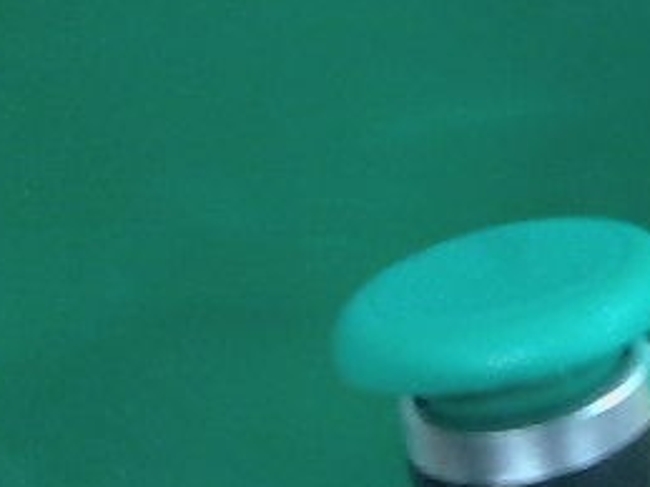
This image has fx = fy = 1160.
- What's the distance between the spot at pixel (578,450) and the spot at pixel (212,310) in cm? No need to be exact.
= 7
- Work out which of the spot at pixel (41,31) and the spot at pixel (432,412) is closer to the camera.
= spot at pixel (432,412)
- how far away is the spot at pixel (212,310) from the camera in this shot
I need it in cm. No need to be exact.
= 18
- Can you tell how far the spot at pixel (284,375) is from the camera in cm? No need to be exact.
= 19
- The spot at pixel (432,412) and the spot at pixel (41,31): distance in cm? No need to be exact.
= 8
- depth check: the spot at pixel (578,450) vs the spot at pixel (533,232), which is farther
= spot at pixel (533,232)
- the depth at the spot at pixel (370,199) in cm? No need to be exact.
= 18
